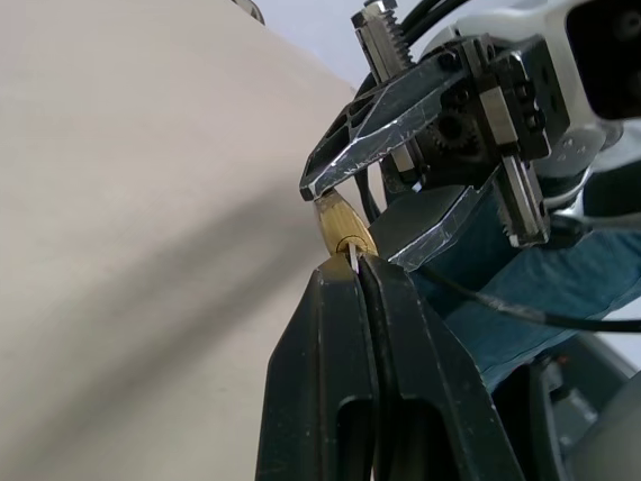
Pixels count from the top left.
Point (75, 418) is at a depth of 16.3 cm.
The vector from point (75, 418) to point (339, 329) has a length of 14.4 cm.
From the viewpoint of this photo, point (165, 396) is 19.0 cm away.
